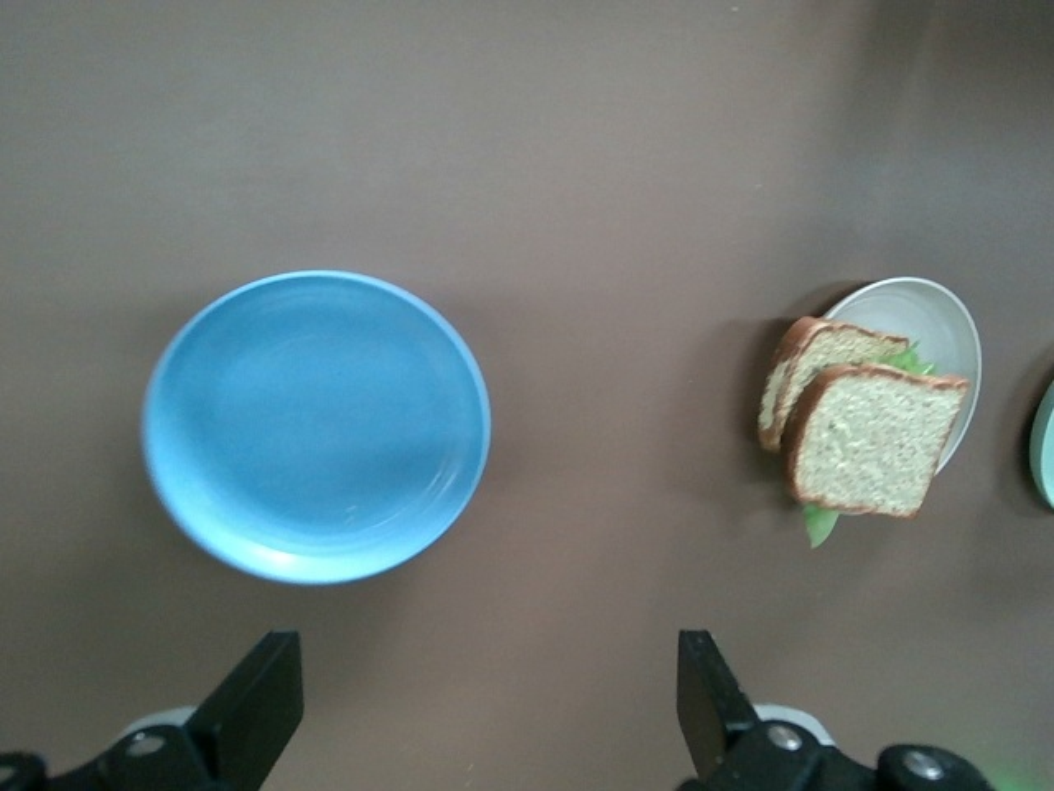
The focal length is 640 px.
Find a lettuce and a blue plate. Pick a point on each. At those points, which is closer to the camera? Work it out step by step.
Lettuce: at (820, 519), depth ≈ 50.4 cm
Blue plate: at (317, 412), depth ≈ 40.2 cm
Comparison: 40.2 < 50.4
Closer: blue plate
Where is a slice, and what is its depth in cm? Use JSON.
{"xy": [868, 427], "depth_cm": 45.0}
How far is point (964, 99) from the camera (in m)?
0.489
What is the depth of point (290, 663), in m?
0.144
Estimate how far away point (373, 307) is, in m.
0.387
